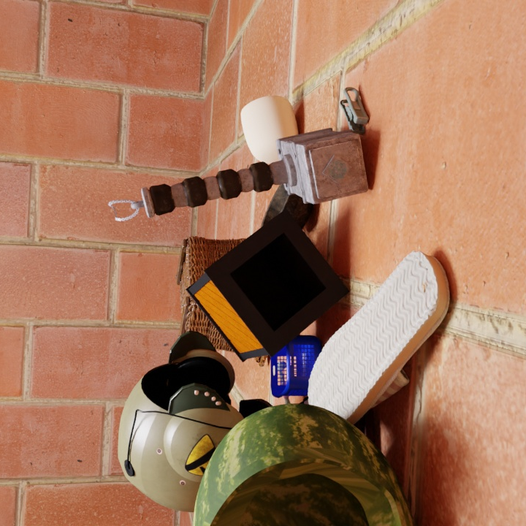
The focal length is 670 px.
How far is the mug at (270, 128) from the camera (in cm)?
121.9
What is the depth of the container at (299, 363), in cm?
103.2
